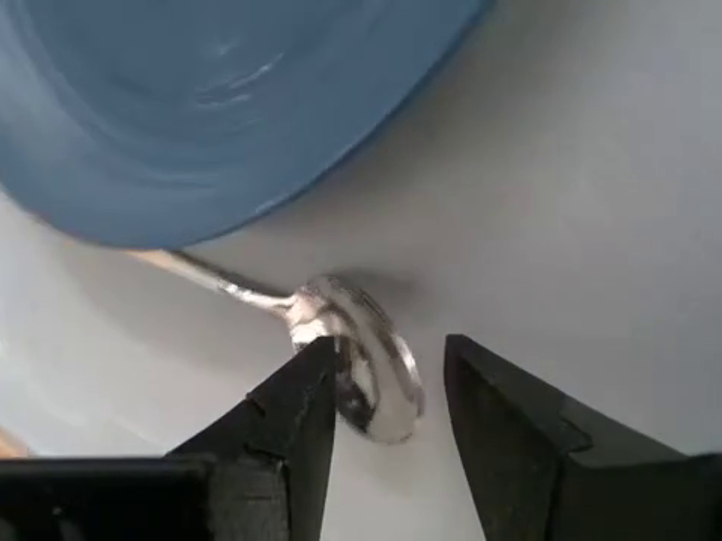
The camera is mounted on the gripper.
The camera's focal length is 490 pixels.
Can you tell how far the spot at (x=172, y=151) is from the camera, in inches? Just the number.
5.6

Can you tell how far the spot at (x=632, y=74) is from the camera, in inches? Just the number.
3.7

Can you tell how far the spot at (x=468, y=445) is from the camera, in inches? Just the number.
3.5

Can you tell how far the spot at (x=570, y=241) is from the camera, in inches? Just the number.
4.1

Can you tell how far the spot at (x=54, y=224) is from the camera, in inches? Just the number.
5.3

